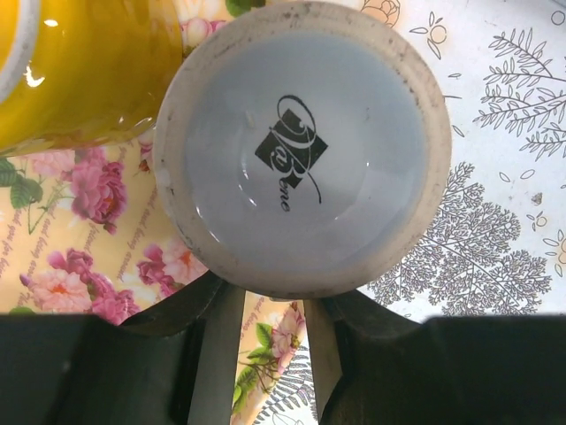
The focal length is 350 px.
Q: farther from camera: the surface at column 72, row 62 or the surface at column 500, row 301?
A: The surface at column 500, row 301.
Q: Nearer to camera: the surface at column 351, row 41, or the surface at column 257, row 331?
A: The surface at column 351, row 41.
Q: Which one's further back, the surface at column 492, row 32 or the surface at column 199, row 290?
A: The surface at column 492, row 32.
Q: How far away from the viewer does the surface at column 160, row 262 sit?
A: 18.4 cm.
Q: If you stretched a string from the surface at column 160, row 262 straight to the surface at column 257, row 331, how long would it be?
A: 6.8 cm.
Q: How far is the surface at column 492, row 32 from the surface at column 199, row 290?
A: 17.3 cm.
